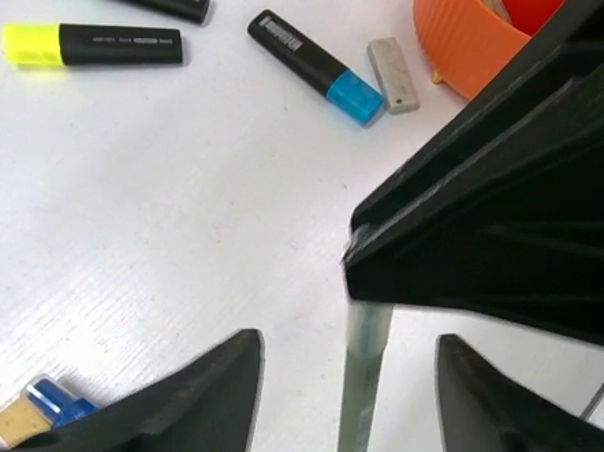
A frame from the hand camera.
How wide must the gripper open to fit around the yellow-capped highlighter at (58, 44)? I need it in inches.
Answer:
0.9 in
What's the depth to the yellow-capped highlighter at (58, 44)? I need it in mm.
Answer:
329 mm
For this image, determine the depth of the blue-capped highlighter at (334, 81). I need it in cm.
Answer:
36.0 cm
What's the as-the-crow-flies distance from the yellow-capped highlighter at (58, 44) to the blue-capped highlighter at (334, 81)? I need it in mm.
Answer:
174 mm
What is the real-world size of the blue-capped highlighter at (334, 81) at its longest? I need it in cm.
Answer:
10.6 cm
